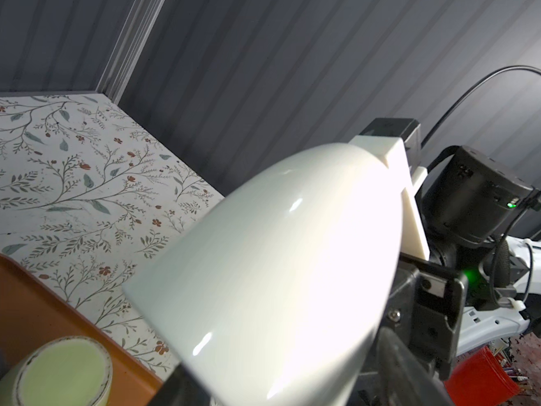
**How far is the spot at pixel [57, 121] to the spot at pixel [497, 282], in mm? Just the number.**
704

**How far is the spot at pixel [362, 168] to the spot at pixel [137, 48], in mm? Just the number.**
757

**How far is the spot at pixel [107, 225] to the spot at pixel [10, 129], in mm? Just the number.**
208

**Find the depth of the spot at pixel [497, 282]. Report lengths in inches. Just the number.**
9.5

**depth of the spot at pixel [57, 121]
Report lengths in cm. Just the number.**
54.3

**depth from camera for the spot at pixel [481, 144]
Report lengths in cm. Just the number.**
56.0

